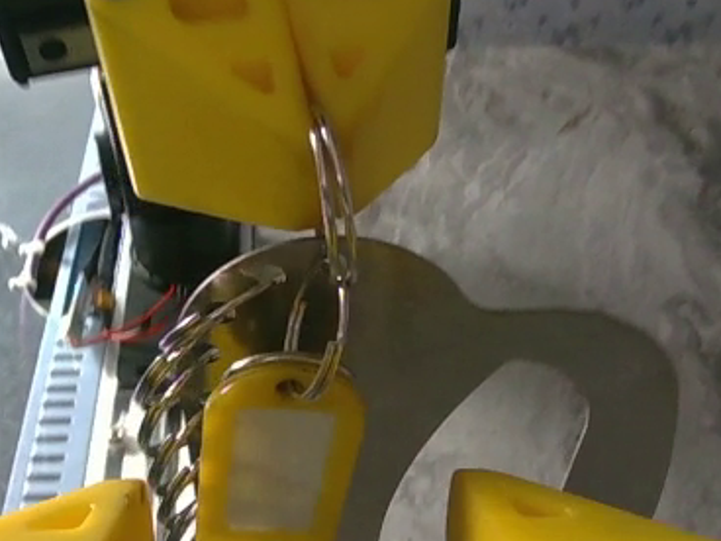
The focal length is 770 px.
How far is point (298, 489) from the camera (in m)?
0.098
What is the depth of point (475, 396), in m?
0.437
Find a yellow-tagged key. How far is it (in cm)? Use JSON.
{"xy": [279, 447], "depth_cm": 9.5}
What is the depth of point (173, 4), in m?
0.102
